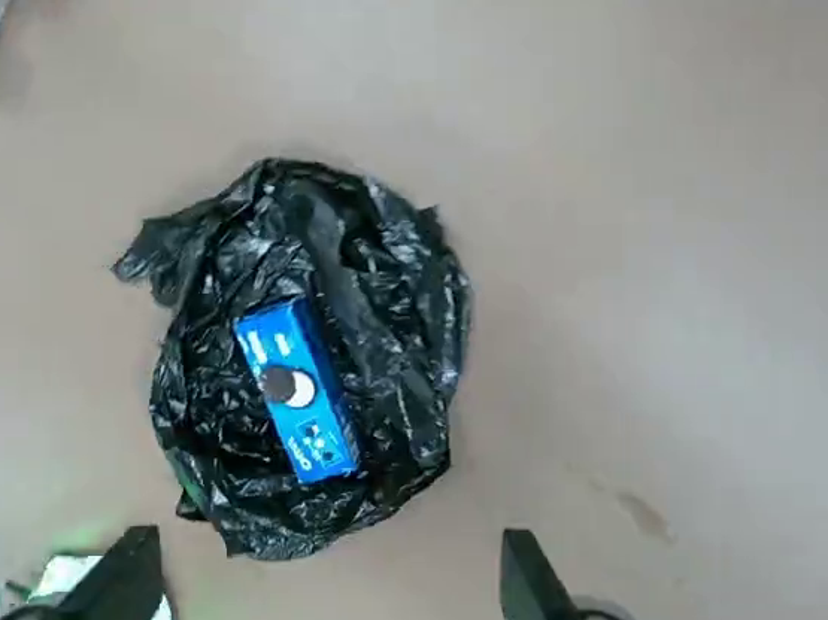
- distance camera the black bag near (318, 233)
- 48.7 cm
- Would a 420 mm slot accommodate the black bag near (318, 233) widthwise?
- yes
